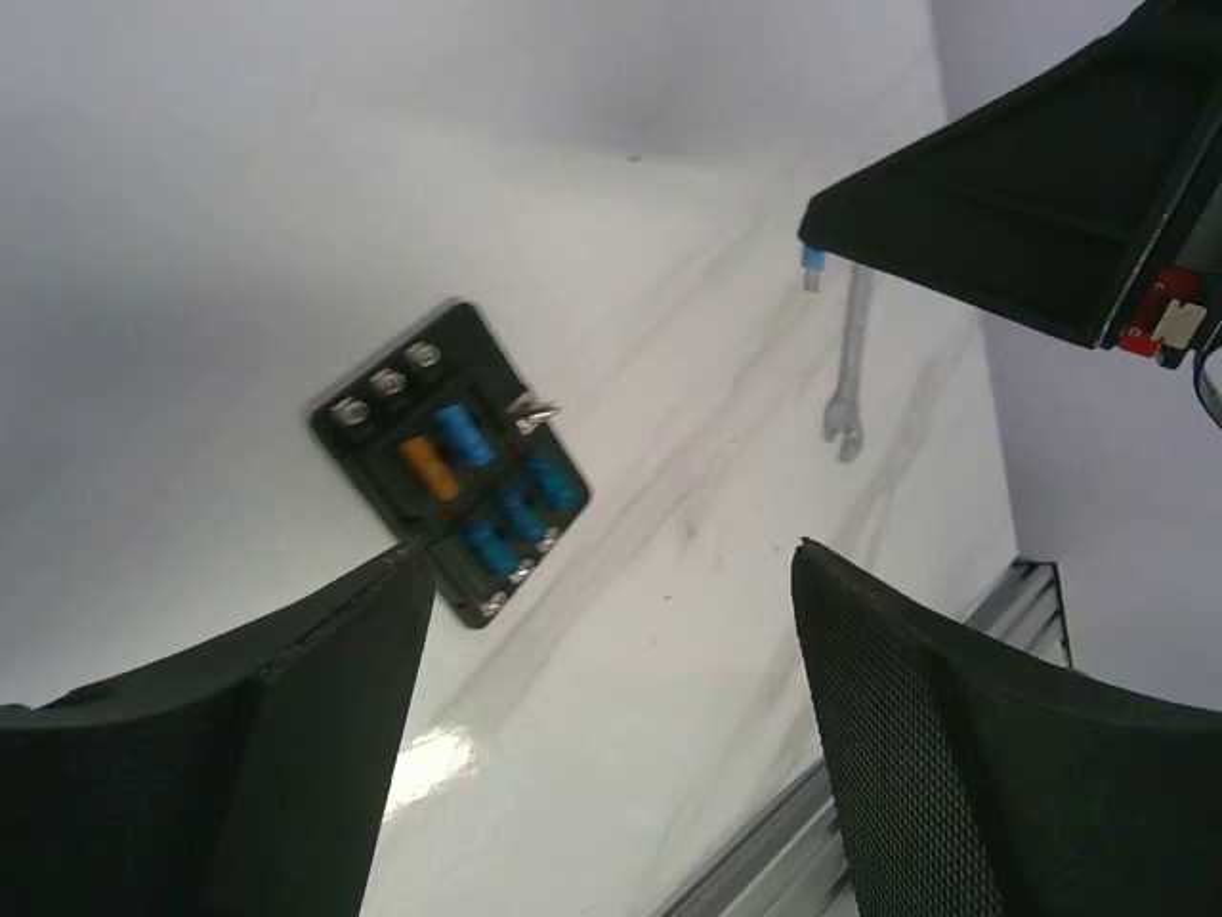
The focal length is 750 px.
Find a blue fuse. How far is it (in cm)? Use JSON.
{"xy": [468, 444], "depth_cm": 21.3}
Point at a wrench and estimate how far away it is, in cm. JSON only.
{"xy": [842, 421], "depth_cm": 41.8}
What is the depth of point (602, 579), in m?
0.282
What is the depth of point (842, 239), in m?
0.199
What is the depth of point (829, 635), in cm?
12.3
